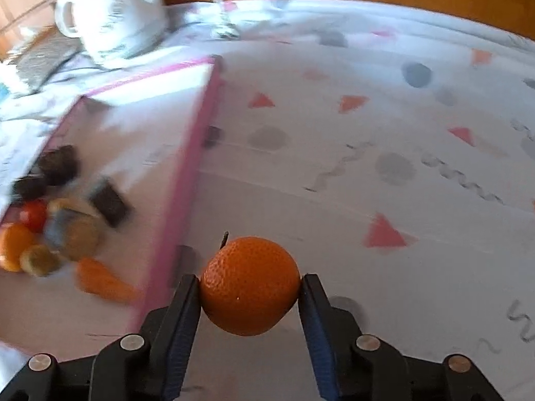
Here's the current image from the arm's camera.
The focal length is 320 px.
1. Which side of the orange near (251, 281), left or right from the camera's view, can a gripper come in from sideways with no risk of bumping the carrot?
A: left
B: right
B
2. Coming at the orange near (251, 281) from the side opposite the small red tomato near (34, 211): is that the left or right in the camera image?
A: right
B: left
A
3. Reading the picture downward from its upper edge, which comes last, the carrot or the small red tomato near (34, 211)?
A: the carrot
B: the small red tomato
A
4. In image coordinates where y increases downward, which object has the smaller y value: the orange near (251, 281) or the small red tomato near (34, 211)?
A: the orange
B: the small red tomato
B
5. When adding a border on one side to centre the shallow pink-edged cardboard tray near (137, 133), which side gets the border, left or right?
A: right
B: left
B
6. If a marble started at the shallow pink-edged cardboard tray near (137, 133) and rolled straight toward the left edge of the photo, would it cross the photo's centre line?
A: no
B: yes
A
